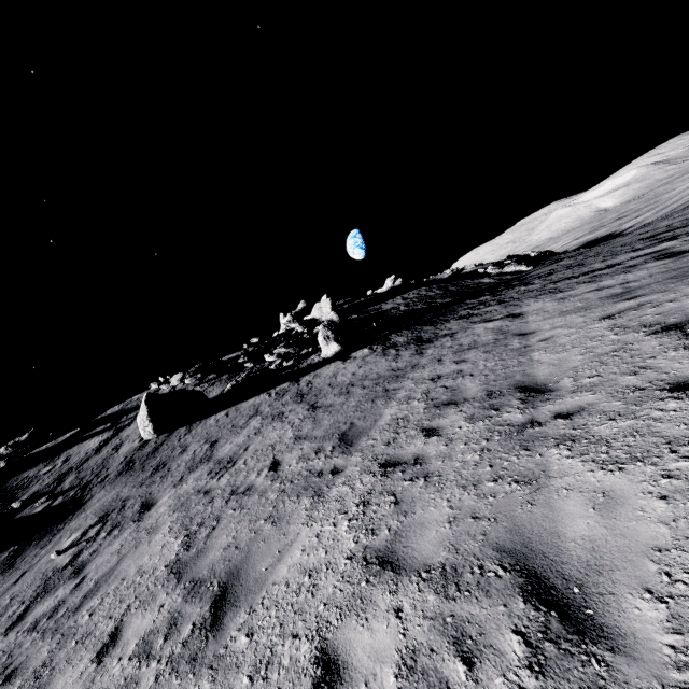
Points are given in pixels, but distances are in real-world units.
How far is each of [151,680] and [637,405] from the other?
648 cm

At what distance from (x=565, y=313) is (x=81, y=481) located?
18231 millimetres

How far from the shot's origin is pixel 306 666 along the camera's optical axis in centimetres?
307

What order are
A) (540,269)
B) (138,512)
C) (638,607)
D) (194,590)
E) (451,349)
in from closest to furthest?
(638,607) → (194,590) → (138,512) → (451,349) → (540,269)

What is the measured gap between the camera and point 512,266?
32500 millimetres

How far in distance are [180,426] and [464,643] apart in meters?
16.0

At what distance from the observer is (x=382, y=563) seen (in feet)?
12.3

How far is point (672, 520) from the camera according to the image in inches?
101

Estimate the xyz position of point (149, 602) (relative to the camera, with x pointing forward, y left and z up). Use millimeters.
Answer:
(5422, 3075, -4058)

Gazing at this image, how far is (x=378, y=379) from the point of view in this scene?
12.1 metres

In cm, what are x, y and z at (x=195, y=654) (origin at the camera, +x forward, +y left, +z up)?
(400, 173, -359)

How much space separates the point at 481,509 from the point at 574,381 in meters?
3.05

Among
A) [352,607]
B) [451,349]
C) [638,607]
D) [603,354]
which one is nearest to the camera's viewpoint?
[638,607]

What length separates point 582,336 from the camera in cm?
716

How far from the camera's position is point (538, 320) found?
34.1ft

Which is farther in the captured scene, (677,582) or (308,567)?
(308,567)

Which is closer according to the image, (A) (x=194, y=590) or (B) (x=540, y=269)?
(A) (x=194, y=590)

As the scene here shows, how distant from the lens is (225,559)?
18.3 ft

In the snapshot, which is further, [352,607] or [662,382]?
[662,382]

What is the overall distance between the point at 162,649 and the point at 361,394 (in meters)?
7.71

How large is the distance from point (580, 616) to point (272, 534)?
4.53 meters

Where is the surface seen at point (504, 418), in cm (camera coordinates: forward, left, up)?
(555, -258, -119)

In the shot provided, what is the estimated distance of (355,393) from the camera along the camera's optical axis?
11492 millimetres
